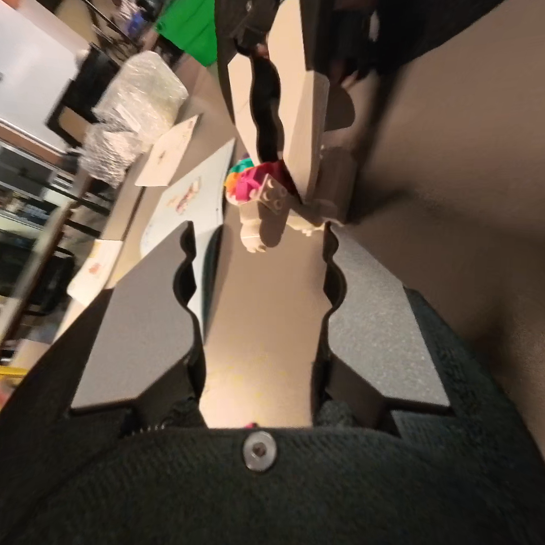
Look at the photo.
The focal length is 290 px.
Q: Range to the spot at pixel (380, 182)?
1. 17.3 inches
2. 11.1 inches
3. 26.9 inches
4. 7.2 inches
A: 4. 7.2 inches
Q: Give me the range from the camera to the spot at pixel (135, 367).
1. 1.9 inches
2. 2.7 inches
A: 2. 2.7 inches
Q: Please estimate how far the spot at pixel (135, 367) lies from the spot at pixel (190, 26).
1. 22.3 inches
2. 37.2 inches
3. 13.4 inches
4. 62.1 inches
A: 1. 22.3 inches
Q: Say which is more distant from the camera: the spot at pixel (223, 36) or the spot at pixel (190, 26).
1. the spot at pixel (190, 26)
2. the spot at pixel (223, 36)
A: 1. the spot at pixel (190, 26)
Q: Which sits closer to the camera, the spot at pixel (314, 125) or the spot at pixel (51, 225), in this frame?
1. the spot at pixel (314, 125)
2. the spot at pixel (51, 225)
A: 1. the spot at pixel (314, 125)
Q: Can you tell how far the spot at pixel (186, 12) is from the camera?
1. 4.2 inches
2. 8.2 inches
3. 16.2 inches
4. 2.1 inches
A: 3. 16.2 inches
Q: need distance the spot at pixel (223, 36) to the spot at pixel (186, 12)
1. 13.8 inches
2. 6.9 inches
3. 9.8 inches
A: 1. 13.8 inches
